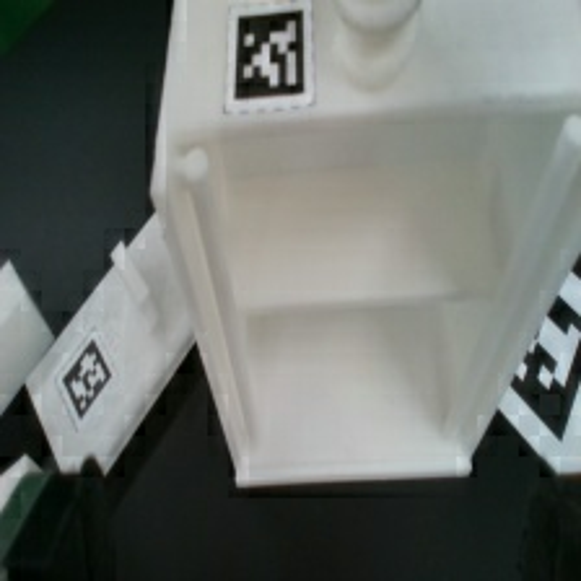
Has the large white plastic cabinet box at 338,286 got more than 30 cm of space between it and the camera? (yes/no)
no
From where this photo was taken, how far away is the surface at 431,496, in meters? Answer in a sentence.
The surface at 431,496 lies at roughly 0.21 m from the camera.
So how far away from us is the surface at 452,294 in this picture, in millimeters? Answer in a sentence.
Looking through the camera, the surface at 452,294 is about 160 mm away.
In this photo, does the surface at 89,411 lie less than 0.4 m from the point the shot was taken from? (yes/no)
yes
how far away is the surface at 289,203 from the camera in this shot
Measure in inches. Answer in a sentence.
In this image, the depth of the surface at 289,203 is roughly 7 in.
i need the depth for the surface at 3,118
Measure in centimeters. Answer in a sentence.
The range from the camera to the surface at 3,118 is 31 cm.
